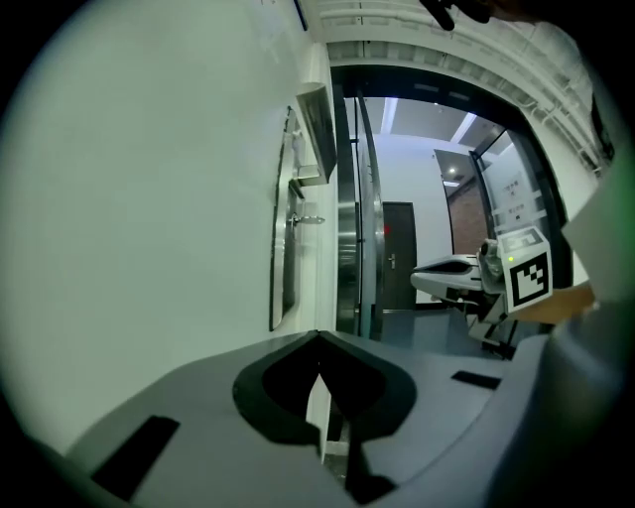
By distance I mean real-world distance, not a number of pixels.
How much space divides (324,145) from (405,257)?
332.4 cm

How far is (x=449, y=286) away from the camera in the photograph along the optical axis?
144mm

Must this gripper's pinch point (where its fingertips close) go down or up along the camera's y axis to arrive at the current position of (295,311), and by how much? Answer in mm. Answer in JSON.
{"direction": "down", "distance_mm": 34}

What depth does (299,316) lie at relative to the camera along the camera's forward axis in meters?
0.234

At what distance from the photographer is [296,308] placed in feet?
0.732

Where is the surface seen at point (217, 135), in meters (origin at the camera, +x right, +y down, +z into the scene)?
(-0.072, -0.088, 0.081)

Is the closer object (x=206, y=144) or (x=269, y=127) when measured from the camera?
(x=206, y=144)

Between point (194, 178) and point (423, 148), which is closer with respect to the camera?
point (194, 178)

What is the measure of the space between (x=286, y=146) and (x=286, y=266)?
0.167 m

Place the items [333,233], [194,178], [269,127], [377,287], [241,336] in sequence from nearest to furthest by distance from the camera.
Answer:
[194,178] < [241,336] < [269,127] < [333,233] < [377,287]

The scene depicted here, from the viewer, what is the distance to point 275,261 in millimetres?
166

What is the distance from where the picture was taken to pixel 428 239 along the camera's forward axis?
2.801 meters

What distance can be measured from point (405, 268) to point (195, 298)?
3399 millimetres

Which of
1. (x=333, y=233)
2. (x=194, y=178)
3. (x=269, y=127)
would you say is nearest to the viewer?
(x=194, y=178)

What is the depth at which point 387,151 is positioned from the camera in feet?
10.440

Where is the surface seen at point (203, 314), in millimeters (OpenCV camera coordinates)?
(-73, 39, 80)

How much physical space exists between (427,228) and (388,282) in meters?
1.486

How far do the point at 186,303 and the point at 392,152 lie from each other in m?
4.558

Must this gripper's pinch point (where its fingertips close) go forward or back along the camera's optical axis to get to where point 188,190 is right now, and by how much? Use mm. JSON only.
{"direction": "back", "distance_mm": 42}

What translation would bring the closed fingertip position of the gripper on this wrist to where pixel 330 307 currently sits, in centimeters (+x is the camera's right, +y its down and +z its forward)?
(2.3, 5.4, 18.6)

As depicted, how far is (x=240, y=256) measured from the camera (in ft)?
0.386

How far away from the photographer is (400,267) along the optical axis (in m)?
2.878

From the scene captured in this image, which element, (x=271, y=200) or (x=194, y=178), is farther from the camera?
(x=271, y=200)

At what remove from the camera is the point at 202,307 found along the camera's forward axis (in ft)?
0.263

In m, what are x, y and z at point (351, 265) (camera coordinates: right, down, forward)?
(0.127, 0.037, 0.517)

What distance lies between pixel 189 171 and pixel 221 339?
0.116m

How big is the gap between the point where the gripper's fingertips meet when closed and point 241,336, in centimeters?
7.5
